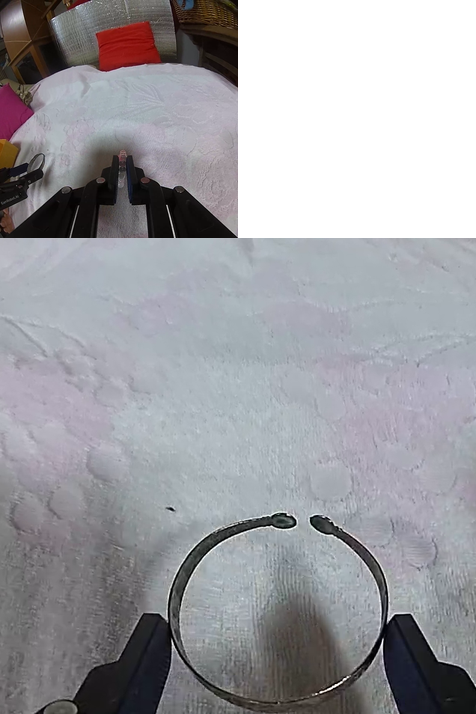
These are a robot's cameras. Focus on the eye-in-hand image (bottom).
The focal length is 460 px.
How far back from the lens is the white towel @ (274, 330)?
a. 14.3 cm
b. 47.1 cm
c. 7.9 cm
d. 26.0 cm
d.
What is the depth value of the point at (41, 394)?
a. 51.7 cm
b. 34.3 cm
c. 22.8 cm
d. 77.9 cm
c.
Check: the point at (231, 658) nearer than 7 cm to camera?
a. Yes
b. No
b.
Which is more close to camera, the point at (456, 278) or the point at (71, 399)?
a. the point at (71, 399)
b. the point at (456, 278)
a.
In this image, which is closer: the point at (464, 495) or the point at (57, 390)?
a. the point at (57, 390)
b. the point at (464, 495)
b.
Give the depth of the point at (429, 328) relative to the camera.
a. 50.1 cm
b. 26.5 cm
b.
